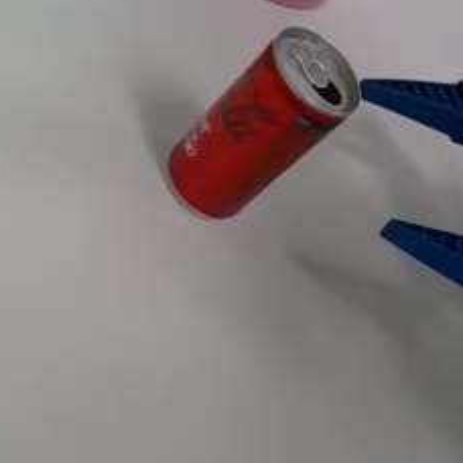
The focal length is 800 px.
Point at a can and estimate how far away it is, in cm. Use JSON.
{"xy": [258, 126], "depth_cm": 38.7}
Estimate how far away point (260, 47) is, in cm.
55.1
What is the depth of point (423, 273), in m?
0.534
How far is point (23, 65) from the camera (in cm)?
42.8
